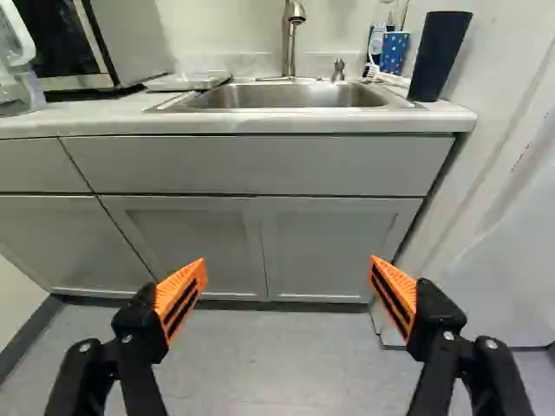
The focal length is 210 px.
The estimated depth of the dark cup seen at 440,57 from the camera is 44.3 cm.
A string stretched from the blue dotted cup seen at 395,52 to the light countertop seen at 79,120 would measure 93.7 cm.
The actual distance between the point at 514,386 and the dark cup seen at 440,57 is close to 60.5 cm.
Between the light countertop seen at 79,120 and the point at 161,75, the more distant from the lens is the point at 161,75.
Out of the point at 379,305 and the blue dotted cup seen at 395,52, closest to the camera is the blue dotted cup seen at 395,52.
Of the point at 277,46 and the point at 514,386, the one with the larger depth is the point at 277,46.
